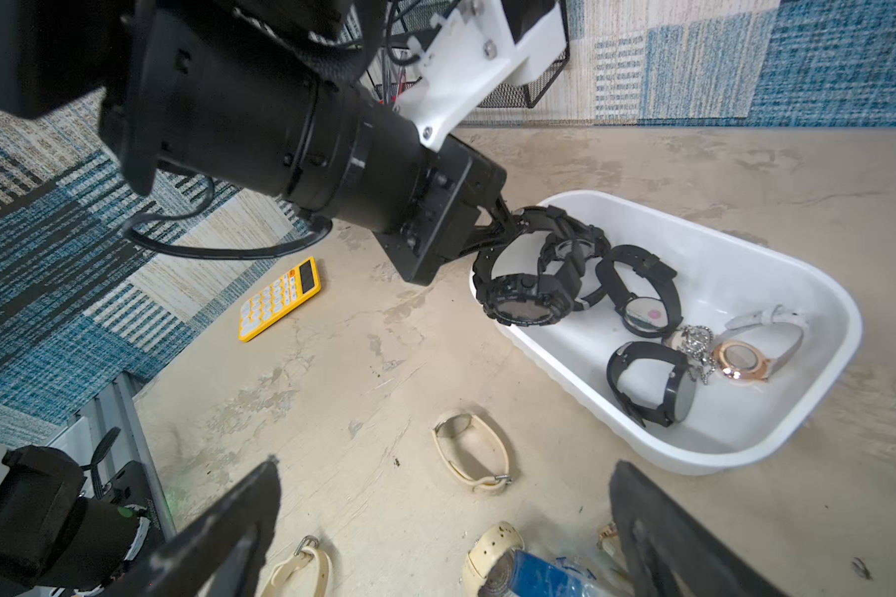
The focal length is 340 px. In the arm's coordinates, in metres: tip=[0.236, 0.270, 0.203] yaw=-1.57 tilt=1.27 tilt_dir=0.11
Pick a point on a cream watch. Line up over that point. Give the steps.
Cream watch: pixel (490, 557)
Spot straight below the gripper: (525, 566)
Offset right in the image ≈ -0.023 m
Offset up in the image ≈ 0.007 m
Image right, in the arm's axes = (cos(yaw), sin(yaw)) = (cos(-1.57), sin(-1.57)) = (0.001, -1.000)
Image up, in the arm's axes = (-sin(yaw), cos(yaw)) = (1.000, 0.001)
Move = offset right · image right + offset up · image up = -0.023 · (0.001, -1.000) + 0.007 · (1.000, 0.001) = (0.007, 0.023) m
Target = tip + move = (0.236, 0.270) + (0.007, 0.023) = (0.243, 0.293) m
Length of the move = √(0.007² + 0.023²) = 0.024 m
Lined up already (within 0.02 m)? 0.024 ≥ 0.02, so no
